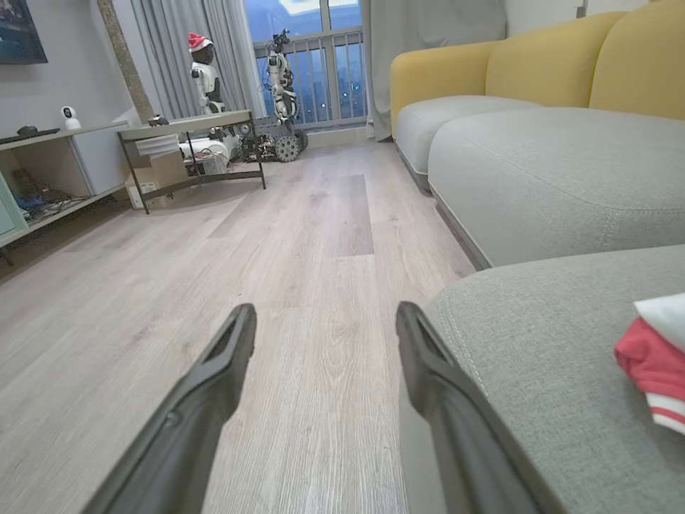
Of the yellow-backed sofa at pixel (x=581, y=65) and the seat at pixel (x=545, y=343), the shallower in depth is the seat.
From the look of it, point (x=159, y=20) is 295.1 centimetres from the camera.
The z-distance from the camera to point (x=117, y=195) is 235.7 centimetres.
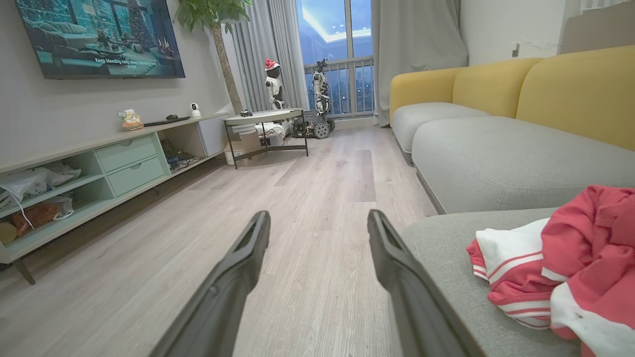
Of the low green cabinet at pixel (x=99, y=169) and the small table at pixel (x=265, y=119), the shallower in depth is the low green cabinet.
From the look of it, point (x=300, y=241) is 111.7 centimetres from the camera.
The z-distance from the camera to point (x=446, y=141) is 110.5 centimetres.
